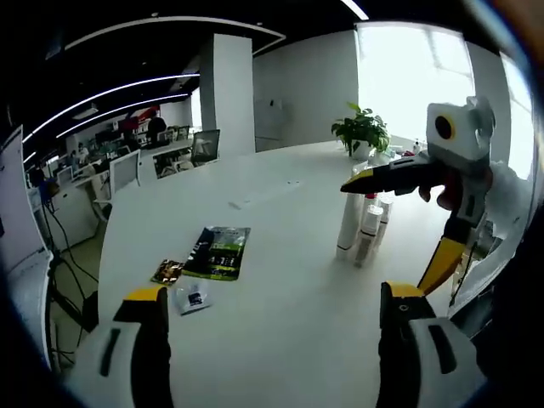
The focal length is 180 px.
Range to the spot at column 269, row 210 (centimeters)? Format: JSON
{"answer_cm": 49.9}
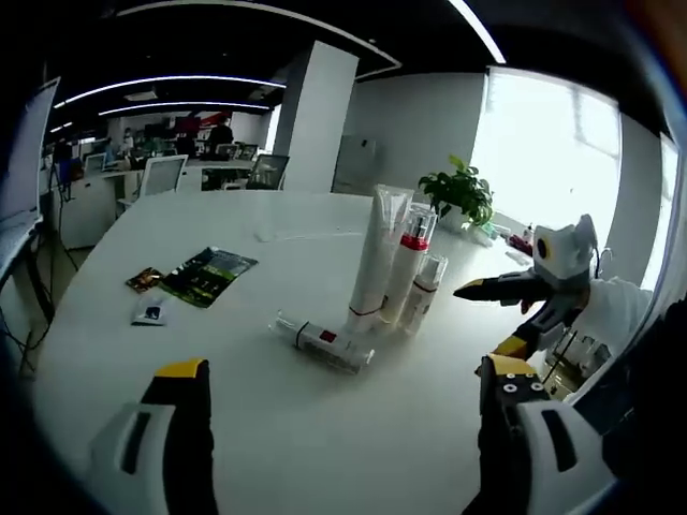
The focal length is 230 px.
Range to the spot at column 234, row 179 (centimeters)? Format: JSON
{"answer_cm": 279.7}
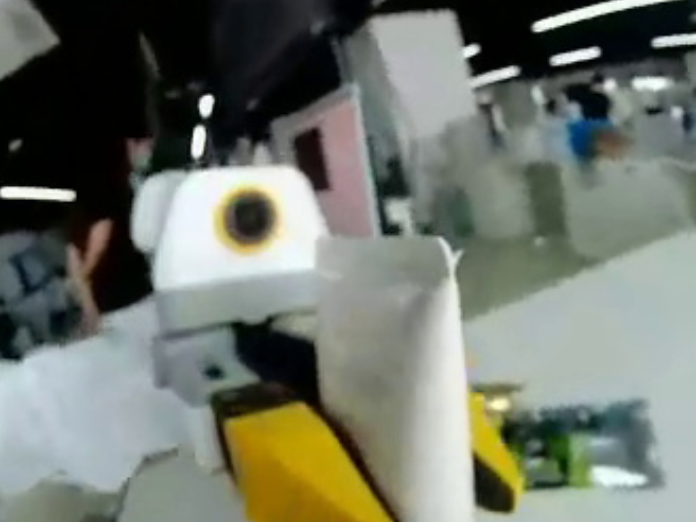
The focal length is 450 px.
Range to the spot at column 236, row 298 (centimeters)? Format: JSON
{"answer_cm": 17.5}
